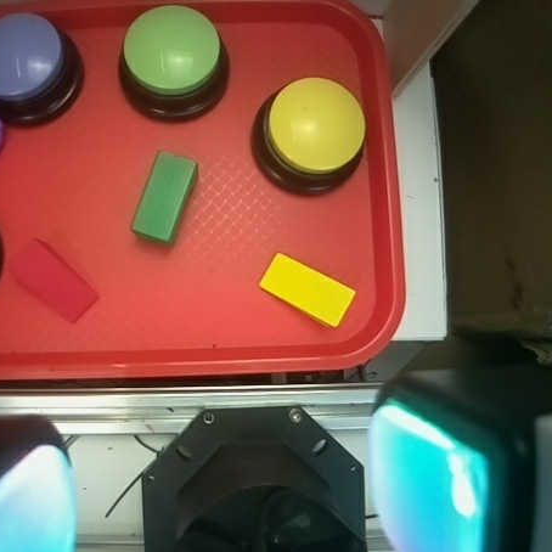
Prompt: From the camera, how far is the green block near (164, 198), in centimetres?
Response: 28.3 centimetres

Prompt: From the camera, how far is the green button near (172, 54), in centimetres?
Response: 28.2 centimetres

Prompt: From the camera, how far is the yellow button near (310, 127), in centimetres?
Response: 28.2 centimetres

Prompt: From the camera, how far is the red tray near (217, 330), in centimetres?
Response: 30.6 centimetres

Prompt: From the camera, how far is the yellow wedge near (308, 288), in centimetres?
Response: 29.6 centimetres

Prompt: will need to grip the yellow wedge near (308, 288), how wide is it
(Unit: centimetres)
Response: 3.1 centimetres

